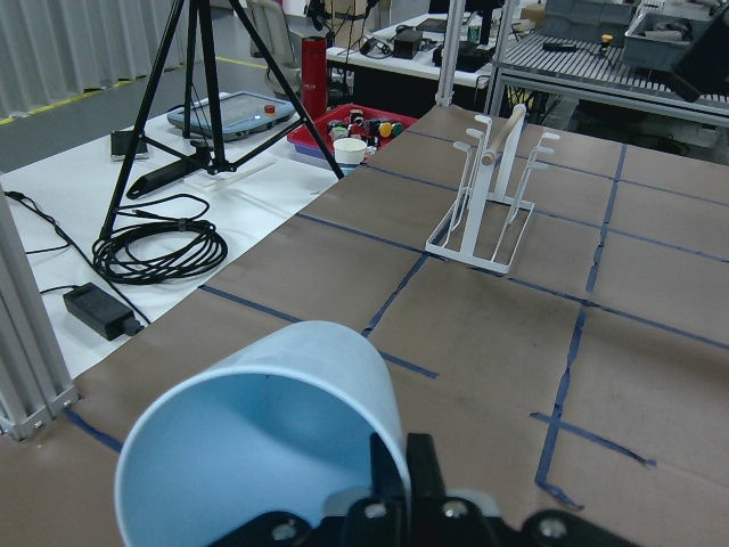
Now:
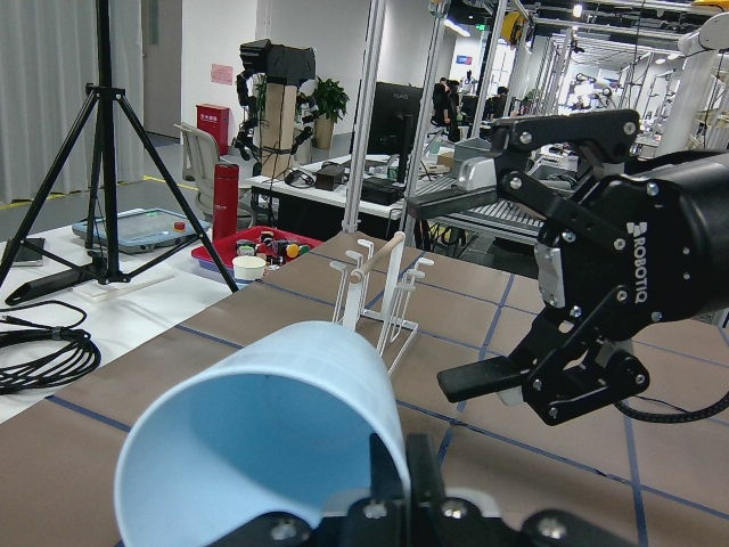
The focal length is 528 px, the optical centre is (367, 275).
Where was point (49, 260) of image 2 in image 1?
[158, 151]
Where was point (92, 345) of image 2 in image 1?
[218, 236]
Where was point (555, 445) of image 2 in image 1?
[693, 324]
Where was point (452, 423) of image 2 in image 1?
[584, 304]
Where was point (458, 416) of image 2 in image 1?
[589, 297]
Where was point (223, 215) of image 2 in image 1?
[313, 96]
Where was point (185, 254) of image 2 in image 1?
[279, 139]
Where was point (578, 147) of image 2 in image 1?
moved
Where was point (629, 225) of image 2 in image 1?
out of view
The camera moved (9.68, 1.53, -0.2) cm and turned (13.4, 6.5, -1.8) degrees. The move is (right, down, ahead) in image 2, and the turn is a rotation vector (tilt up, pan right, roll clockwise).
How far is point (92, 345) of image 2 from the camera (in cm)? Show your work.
In image 1: (218, 236)
Lens distortion: small
Without the rotation = (218, 236) rotated by (-13.4, -6.5, 1.8) degrees = (148, 355)
Shift in x = 148 − 92 = 56 px
Pixels from centre = 148 − 367 = -219 px
Depth = (focal length × move right − pixels from centre × move ahead) ÷ shift = (528 × 9.68 − (-219) × (-0.2)) ÷ 56 = (5111.04 − 43.8) ÷ 56 = 5067.24 ÷ 56 = 90.5 cm
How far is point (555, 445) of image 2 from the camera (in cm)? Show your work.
In image 1: (693, 324)
Lens distortion: small
Without the rotation = (693, 324) rotated by (-13.4, -6.5, 1.8) degrees = (626, 456)
Shift in x = 626 − 555 = 71 px
Pixels from centre = 626 − 367 = 259 px
Depth = (focal length × move right − pixels from centre × move ahead) ÷ shift = (528 × 9.68 − 259 × (-0.2)) ÷ 71 = (5111.04 − (-51.8)) ÷ 71 = 5162.84 ÷ 71 = 72.7 cm
